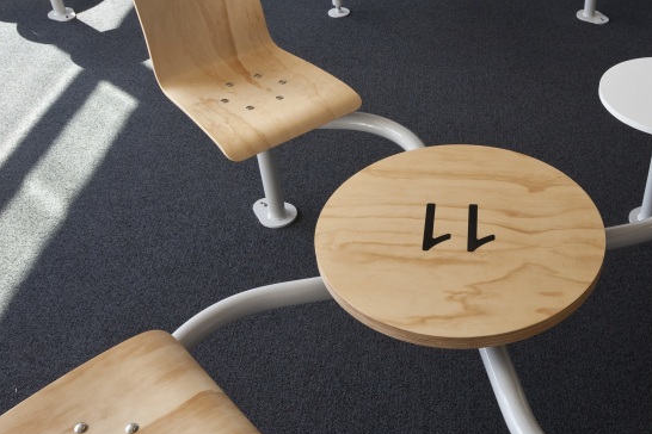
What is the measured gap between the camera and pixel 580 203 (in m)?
1.41

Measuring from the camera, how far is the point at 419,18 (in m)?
3.54

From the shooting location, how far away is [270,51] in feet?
7.45

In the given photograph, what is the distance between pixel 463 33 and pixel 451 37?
0.23 feet

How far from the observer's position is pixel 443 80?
3.04 metres

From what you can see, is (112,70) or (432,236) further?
(112,70)

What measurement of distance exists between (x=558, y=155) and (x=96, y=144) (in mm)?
1768

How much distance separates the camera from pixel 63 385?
1391 millimetres

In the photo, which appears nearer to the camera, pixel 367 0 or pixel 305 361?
pixel 305 361

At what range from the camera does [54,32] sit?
3.74m

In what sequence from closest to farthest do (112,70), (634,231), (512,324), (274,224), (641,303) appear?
(512,324)
(634,231)
(641,303)
(274,224)
(112,70)

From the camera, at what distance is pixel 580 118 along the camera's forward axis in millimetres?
2722

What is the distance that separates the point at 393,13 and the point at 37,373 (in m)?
2.40

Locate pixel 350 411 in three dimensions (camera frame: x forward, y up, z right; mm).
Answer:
(1830, -499, 73)

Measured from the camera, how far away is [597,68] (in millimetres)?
3017

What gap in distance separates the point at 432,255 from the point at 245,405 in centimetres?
79

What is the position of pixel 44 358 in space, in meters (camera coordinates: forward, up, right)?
(2.09, -0.38, -0.74)

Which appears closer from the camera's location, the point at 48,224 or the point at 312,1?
the point at 48,224

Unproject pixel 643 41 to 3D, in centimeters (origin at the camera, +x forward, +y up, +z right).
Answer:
(319, 84, 152)

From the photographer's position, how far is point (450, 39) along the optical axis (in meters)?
3.33

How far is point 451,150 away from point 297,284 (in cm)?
46

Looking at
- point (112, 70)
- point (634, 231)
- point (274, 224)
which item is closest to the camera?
point (634, 231)

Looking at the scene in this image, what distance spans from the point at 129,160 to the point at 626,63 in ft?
5.98
